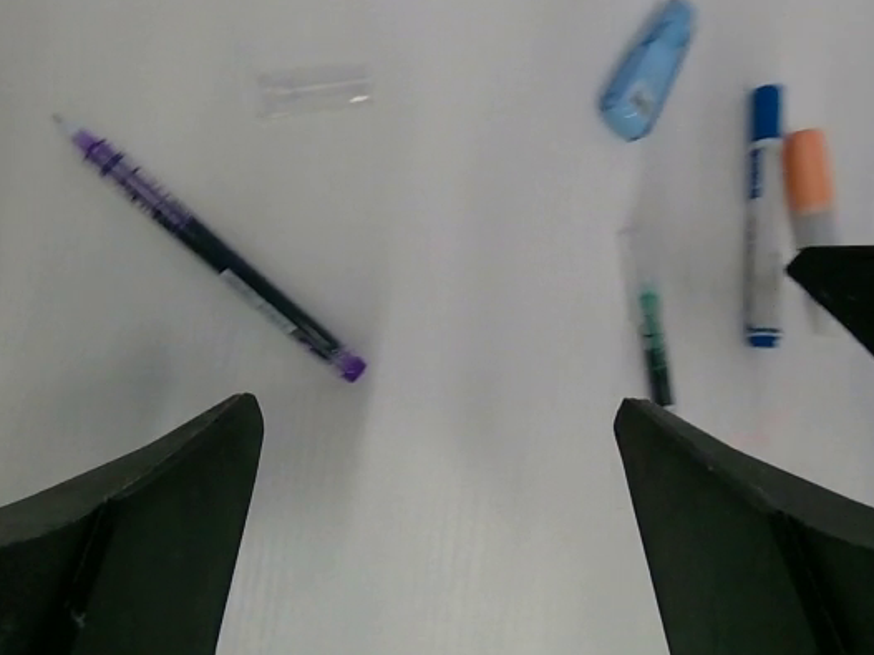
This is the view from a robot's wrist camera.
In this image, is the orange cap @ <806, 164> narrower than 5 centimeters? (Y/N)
Y
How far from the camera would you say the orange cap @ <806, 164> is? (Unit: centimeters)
35.6
